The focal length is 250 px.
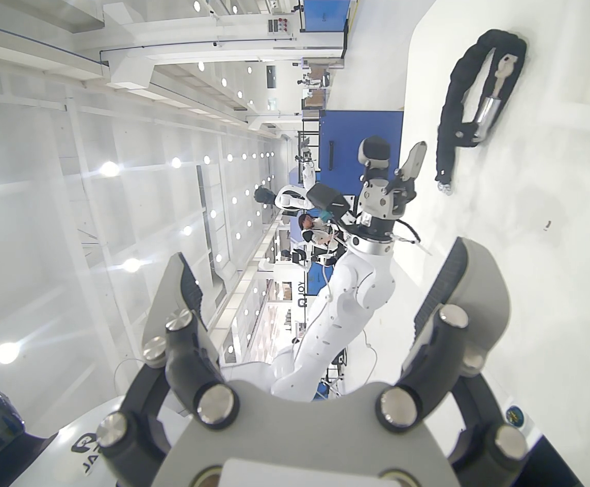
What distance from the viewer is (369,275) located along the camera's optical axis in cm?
40.6

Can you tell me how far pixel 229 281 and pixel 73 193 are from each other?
3585mm

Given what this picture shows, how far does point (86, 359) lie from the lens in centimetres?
309.4

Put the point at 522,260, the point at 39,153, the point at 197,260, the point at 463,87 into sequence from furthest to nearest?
the point at 197,260
the point at 39,153
the point at 463,87
the point at 522,260

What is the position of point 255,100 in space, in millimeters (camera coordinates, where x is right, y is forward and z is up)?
(-925, 5817, 3412)

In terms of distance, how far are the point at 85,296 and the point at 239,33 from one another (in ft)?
14.180

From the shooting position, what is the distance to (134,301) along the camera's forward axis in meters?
3.926

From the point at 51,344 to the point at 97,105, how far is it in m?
3.102

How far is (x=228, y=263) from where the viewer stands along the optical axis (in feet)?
20.127

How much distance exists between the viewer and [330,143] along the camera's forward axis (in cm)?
104.9

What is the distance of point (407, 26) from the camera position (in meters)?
2.046

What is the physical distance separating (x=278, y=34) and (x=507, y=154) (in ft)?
15.469

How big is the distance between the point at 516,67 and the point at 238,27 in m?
4.643

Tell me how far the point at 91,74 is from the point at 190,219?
2687 millimetres

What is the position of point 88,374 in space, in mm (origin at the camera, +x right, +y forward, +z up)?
(-2647, 3089, -1681)

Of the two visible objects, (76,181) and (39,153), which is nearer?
(39,153)

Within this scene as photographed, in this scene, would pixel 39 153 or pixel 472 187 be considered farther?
pixel 39 153

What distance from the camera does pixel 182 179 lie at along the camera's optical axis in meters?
4.789

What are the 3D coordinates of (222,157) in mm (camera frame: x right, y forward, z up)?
(-1685, 5821, 2039)

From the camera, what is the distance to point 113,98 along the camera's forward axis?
344.1 cm

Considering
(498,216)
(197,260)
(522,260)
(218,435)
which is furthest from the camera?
(197,260)

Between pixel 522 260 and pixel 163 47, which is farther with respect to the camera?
pixel 163 47

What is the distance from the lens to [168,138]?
4455mm
